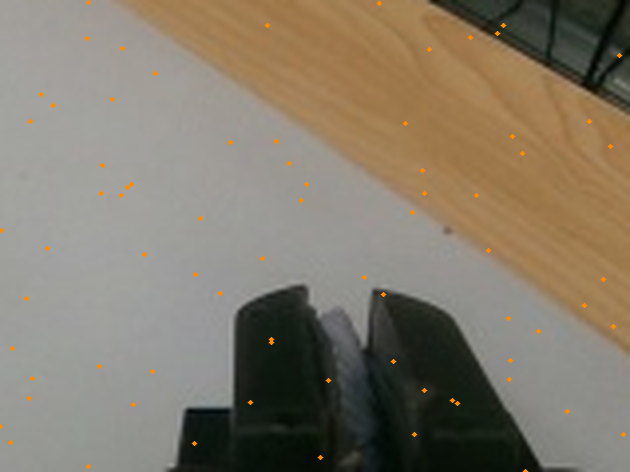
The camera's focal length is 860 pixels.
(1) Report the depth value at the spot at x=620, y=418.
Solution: 238 mm.
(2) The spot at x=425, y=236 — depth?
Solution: 275 mm.
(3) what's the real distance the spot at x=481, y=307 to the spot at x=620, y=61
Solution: 1081 mm.
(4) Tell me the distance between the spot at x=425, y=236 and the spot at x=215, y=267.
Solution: 67 mm.
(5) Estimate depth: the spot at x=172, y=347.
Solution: 253 mm.
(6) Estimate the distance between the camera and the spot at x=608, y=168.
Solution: 317 mm.
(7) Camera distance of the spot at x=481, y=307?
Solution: 260 mm.
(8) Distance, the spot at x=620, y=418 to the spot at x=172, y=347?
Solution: 128 mm.
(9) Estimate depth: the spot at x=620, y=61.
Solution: 1244 mm.
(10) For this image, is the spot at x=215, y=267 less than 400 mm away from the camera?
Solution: Yes.
